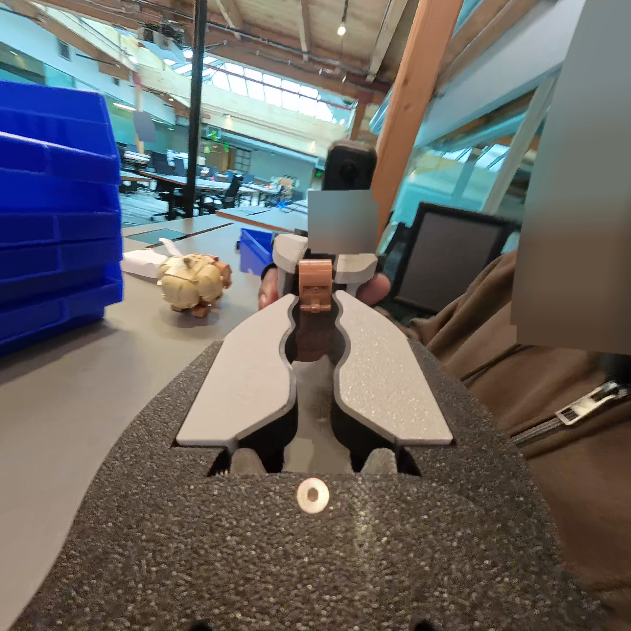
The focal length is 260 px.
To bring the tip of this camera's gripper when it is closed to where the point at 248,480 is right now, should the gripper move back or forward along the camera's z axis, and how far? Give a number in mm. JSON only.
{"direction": "back", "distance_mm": 92}

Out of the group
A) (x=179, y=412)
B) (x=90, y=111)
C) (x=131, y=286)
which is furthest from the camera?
(x=131, y=286)

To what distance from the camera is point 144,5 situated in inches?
170.46

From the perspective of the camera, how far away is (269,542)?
0.144 feet

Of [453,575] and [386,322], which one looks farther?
[386,322]

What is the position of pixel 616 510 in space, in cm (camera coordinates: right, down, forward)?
(14.2, 9.2, 12.4)

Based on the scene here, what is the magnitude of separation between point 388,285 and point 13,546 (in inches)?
10.21

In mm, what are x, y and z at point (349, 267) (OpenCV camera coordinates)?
(18, -26, 142)

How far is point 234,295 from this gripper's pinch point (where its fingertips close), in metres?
0.362

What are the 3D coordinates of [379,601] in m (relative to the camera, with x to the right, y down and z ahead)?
(0.009, 0.041, 0.038)

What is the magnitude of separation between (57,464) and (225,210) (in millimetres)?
1905

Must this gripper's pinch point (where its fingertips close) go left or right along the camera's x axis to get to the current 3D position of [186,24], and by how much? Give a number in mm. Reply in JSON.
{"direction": "left", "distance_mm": 2215}

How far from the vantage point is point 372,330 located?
0.099 metres

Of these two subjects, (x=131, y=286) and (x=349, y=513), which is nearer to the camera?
(x=349, y=513)

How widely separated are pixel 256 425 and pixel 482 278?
35.9 cm

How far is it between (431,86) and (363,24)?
4101 mm

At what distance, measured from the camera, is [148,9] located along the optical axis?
4.385 metres

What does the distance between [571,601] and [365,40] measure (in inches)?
247.38

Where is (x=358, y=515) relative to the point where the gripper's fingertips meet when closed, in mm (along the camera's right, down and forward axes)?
(8, 45, -97)

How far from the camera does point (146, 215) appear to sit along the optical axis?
4.210 metres

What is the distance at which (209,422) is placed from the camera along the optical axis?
0.220ft

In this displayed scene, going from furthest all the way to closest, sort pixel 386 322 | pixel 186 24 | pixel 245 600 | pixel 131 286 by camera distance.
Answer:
pixel 186 24 > pixel 131 286 > pixel 386 322 > pixel 245 600

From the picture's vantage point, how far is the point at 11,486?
0.154 meters

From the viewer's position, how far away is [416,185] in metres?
4.721

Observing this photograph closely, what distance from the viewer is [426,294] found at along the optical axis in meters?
0.812

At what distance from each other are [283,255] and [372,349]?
0.081 metres

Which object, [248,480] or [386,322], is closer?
[248,480]
